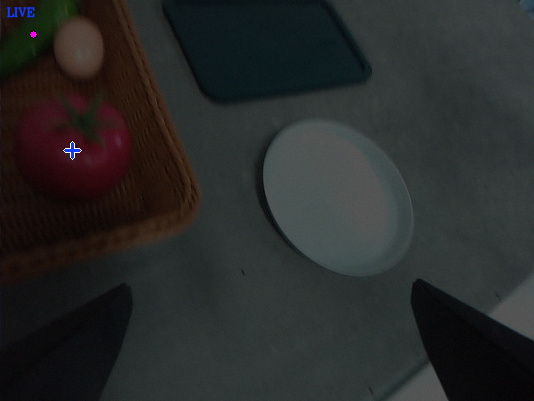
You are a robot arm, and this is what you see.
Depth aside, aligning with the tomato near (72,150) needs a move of 142 millimeters left and 11 millimeters up.
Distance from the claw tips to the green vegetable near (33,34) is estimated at 357 millimeters.
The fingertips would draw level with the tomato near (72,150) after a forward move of 157 millimeters.
